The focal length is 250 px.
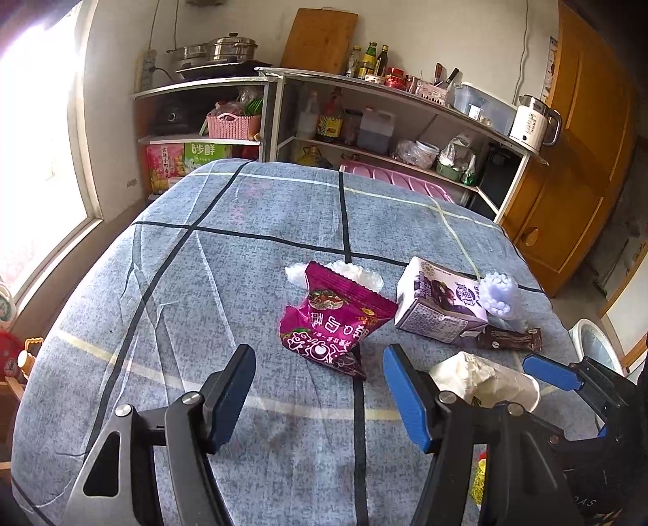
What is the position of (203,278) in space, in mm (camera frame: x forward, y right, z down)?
(185, -95, -3)

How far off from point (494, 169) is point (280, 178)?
3.929 feet

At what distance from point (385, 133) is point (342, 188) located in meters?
0.867

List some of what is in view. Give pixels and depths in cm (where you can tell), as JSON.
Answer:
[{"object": "pink basket", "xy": [233, 125], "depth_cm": 76.1}, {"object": "purple drink carton", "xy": [439, 311], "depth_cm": 16.3}, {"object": "crumpled magenta snack wrapper", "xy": [332, 323], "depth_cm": 14.7}, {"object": "steel pot", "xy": [231, 46]}, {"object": "cotton swabs", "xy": [500, 297], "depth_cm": 14.2}, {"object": "white kettle", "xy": [530, 127]}]

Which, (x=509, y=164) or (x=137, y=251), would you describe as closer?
(x=137, y=251)

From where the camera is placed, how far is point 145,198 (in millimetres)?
1047

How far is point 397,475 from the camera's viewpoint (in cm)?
10.8

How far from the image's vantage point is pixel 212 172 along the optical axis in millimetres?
337

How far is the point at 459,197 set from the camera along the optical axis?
3.932 feet

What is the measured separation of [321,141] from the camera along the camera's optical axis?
1.042 metres

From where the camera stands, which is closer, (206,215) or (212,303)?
(212,303)

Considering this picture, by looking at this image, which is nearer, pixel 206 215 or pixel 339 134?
pixel 206 215

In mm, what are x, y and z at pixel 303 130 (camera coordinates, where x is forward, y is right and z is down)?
(1004, -85, -713)

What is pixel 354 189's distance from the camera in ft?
1.173

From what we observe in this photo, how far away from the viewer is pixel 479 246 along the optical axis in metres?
0.314

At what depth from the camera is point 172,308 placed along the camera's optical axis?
0.160 meters

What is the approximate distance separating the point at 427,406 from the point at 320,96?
4.021ft

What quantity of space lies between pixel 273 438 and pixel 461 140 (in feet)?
3.869
